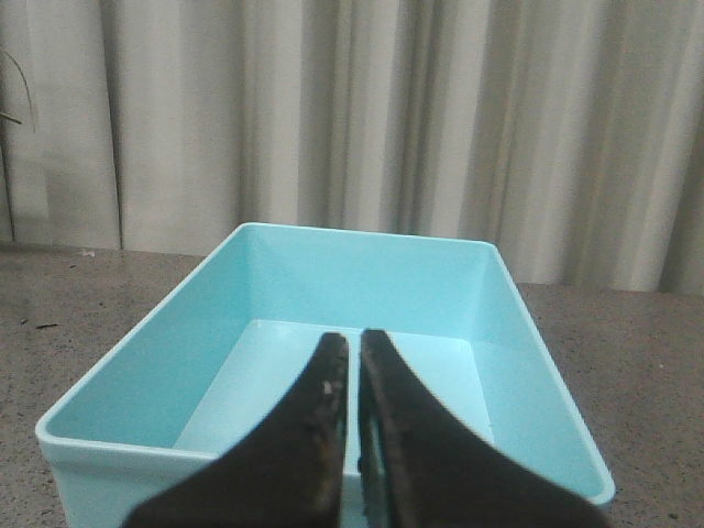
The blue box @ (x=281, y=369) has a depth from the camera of 458 millimetres.
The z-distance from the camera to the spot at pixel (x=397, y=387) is 87 millimetres.
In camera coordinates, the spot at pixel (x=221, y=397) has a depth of 414 millimetres.
